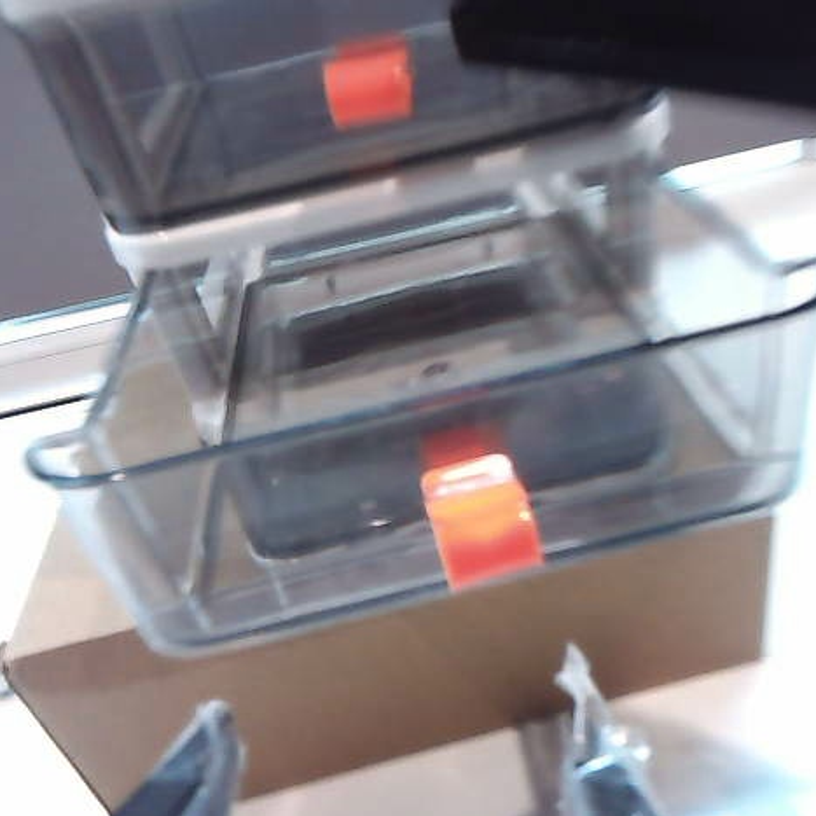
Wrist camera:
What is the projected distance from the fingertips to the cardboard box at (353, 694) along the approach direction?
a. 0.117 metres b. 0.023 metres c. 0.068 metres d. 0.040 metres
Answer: a
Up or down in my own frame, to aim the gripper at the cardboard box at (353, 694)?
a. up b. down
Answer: b
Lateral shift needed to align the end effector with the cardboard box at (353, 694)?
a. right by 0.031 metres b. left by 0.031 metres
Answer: b
